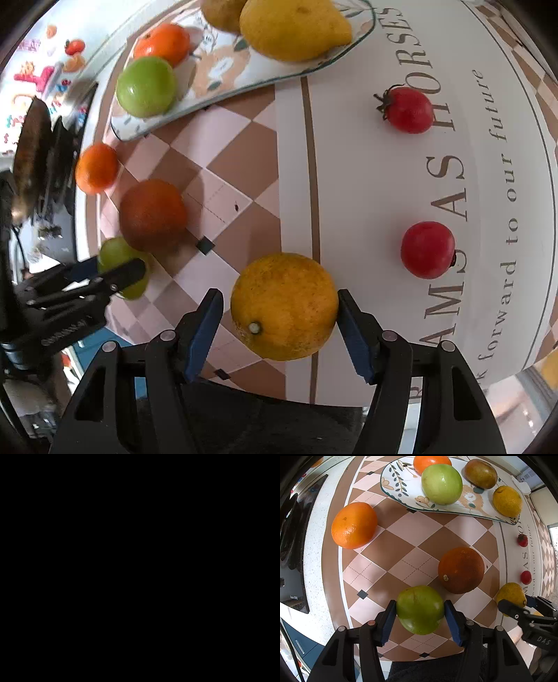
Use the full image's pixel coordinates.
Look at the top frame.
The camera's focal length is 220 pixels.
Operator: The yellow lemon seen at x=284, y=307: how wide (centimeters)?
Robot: Probably around 5.3 centimeters.
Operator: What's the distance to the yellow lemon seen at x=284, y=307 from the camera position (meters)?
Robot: That's 0.090 meters.
